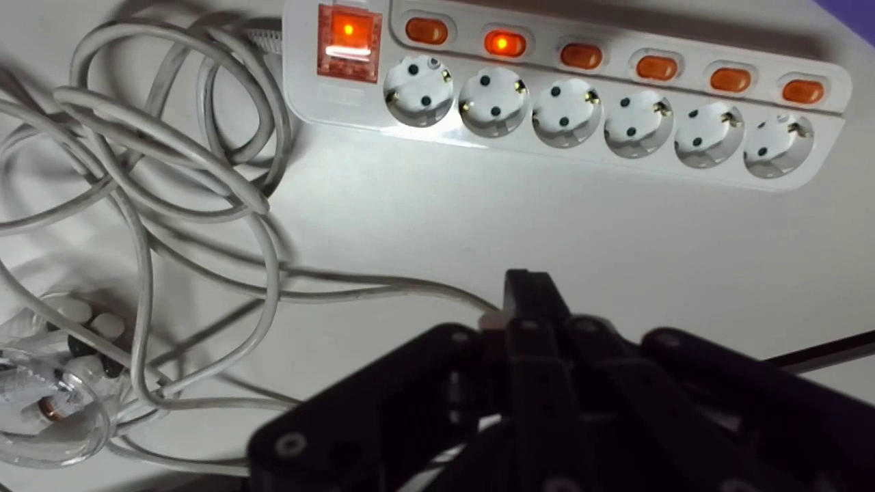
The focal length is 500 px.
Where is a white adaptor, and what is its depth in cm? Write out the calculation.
Pixel: (418, 86)
Edges: (383, 91), (452, 91)
Span in pixels = 452 - 383 = 69 px
Real span ~ 4.0 cm
Depth = focal length * real span / span in pixels = 500 * 4.0 / 69 = 29.0 cm
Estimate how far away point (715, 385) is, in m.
0.109
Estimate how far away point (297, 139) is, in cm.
32.7
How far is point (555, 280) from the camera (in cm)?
38.4
